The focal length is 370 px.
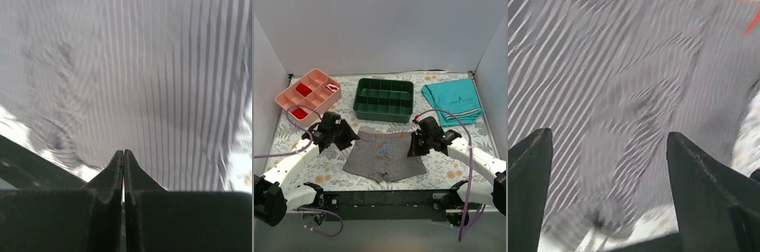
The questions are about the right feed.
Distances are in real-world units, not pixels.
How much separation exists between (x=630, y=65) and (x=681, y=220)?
0.616ft

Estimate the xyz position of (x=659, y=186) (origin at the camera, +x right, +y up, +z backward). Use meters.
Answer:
(0.027, -0.063, -0.403)

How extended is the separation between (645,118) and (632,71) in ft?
0.18

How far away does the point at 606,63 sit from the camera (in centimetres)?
27.3

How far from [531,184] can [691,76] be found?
0.26 m

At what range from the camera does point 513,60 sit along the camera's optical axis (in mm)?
224

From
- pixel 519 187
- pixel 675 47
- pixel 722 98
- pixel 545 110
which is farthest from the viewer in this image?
pixel 722 98

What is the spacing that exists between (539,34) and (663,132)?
0.17 meters

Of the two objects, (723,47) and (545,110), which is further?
(723,47)

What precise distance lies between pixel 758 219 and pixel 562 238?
304mm

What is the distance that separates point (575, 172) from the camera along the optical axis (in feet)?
1.02

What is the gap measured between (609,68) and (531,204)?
0.586 ft

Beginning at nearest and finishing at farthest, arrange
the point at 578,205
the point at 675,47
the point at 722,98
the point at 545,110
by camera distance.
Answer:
the point at 545,110 → the point at 675,47 → the point at 578,205 → the point at 722,98

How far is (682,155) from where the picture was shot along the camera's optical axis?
0.12 m

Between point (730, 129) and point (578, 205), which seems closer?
point (578, 205)

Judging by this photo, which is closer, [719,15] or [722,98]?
[719,15]

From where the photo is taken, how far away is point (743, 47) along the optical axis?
0.37 meters

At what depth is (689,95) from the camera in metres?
0.36

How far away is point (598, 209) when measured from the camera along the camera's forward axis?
0.36 metres

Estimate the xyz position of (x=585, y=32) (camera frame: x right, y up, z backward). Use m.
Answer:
(-0.033, 0.064, -0.247)

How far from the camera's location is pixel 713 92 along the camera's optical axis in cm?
38.0

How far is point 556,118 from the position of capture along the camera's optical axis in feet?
0.88

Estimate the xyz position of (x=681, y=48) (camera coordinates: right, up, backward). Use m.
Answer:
(0.040, 0.067, -0.316)
